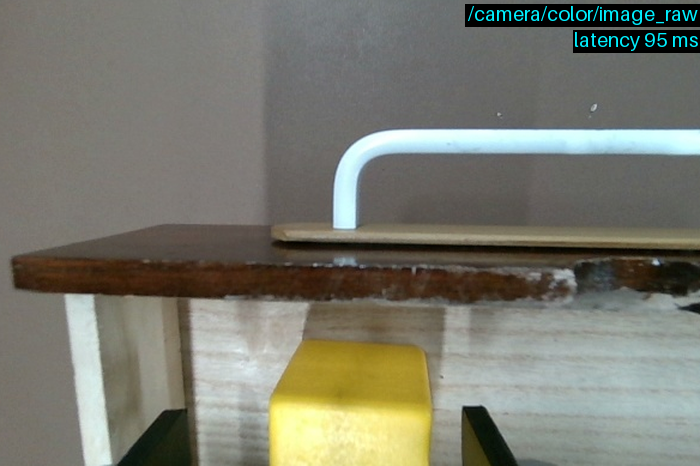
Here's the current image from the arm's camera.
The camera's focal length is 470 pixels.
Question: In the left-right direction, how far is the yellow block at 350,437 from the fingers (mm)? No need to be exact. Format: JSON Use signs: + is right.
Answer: {"right_mm": 9}

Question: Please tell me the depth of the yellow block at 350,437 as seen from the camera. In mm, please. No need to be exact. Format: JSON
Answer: {"value_mm": 139}

